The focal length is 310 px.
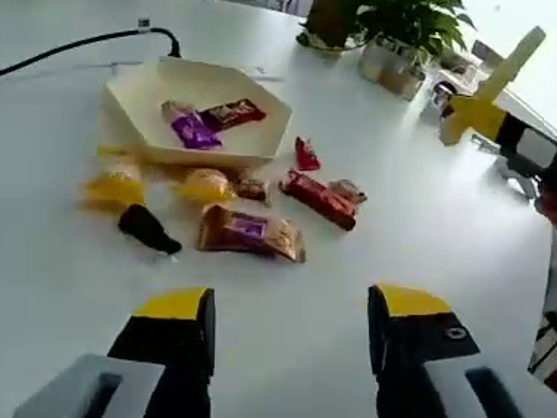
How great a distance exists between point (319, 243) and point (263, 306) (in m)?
0.09

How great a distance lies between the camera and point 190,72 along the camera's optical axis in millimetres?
367

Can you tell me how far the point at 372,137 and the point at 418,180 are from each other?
106 millimetres

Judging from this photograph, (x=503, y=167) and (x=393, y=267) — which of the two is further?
(x=503, y=167)

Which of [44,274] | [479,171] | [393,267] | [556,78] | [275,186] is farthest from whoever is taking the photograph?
[556,78]

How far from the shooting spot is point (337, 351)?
0.668 feet

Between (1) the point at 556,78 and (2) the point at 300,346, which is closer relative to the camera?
(2) the point at 300,346

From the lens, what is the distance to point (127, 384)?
0.194 feet

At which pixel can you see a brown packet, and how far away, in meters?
(249, 231), 0.231 meters

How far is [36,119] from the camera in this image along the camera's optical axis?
0.23 metres

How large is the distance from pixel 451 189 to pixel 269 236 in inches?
14.44

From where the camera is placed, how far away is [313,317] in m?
0.22

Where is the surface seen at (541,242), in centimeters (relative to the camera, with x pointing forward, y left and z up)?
(45.3, -52.0, -9.7)

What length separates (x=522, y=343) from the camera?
0.825 ft

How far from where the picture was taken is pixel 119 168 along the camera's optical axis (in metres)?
0.21

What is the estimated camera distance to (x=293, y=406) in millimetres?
165

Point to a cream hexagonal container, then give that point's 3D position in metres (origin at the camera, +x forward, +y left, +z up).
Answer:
[144, 87], at (0.320, 0.161, 0.136)

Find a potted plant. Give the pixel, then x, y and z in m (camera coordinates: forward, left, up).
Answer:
[409,24], at (0.652, -0.346, 0.473)

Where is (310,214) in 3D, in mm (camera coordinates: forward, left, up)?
(298, -31, -5)

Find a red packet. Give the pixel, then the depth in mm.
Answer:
(319, 197), 298 mm

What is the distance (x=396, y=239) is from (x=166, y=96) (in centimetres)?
31.2
